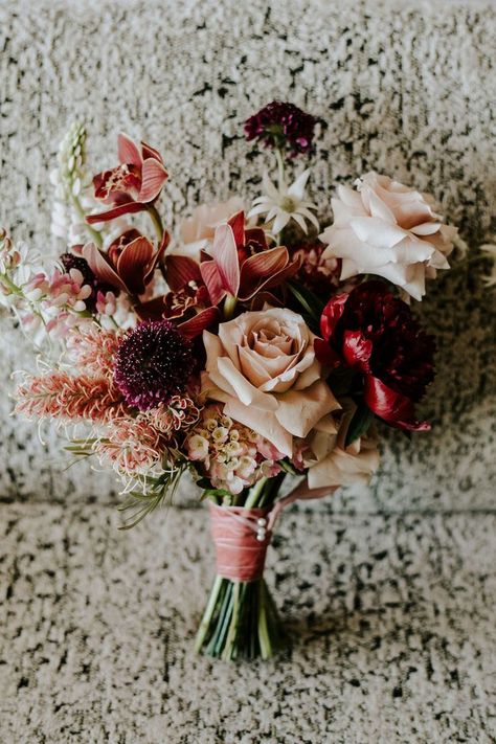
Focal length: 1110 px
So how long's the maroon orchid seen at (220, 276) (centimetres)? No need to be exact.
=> Approximately 11 centimeters.
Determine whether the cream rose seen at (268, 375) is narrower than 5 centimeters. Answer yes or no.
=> no
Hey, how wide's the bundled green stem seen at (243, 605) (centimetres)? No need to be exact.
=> The bundled green stem seen at (243, 605): about 6 centimeters.
